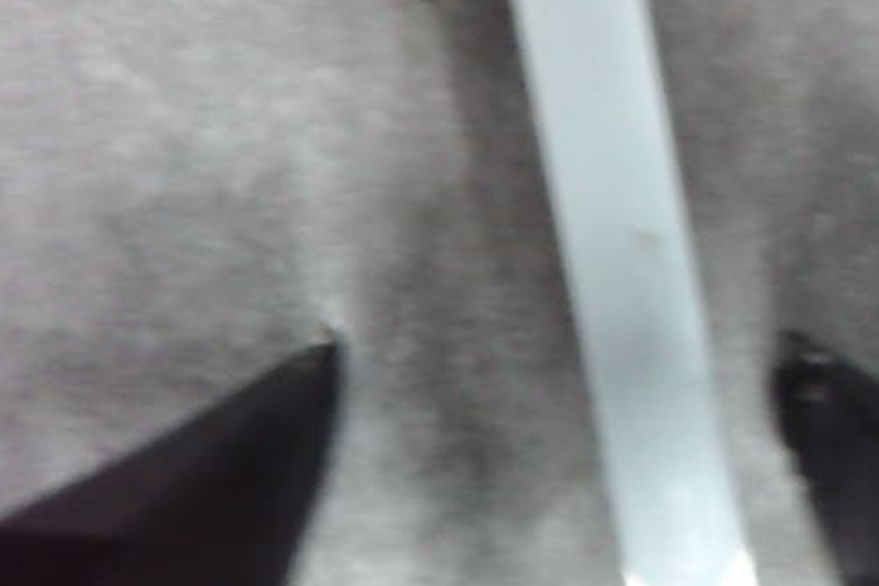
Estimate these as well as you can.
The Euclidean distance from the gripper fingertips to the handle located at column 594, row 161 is 1.5 in.
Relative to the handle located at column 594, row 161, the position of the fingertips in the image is lower.
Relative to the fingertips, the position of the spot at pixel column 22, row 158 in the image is higher.
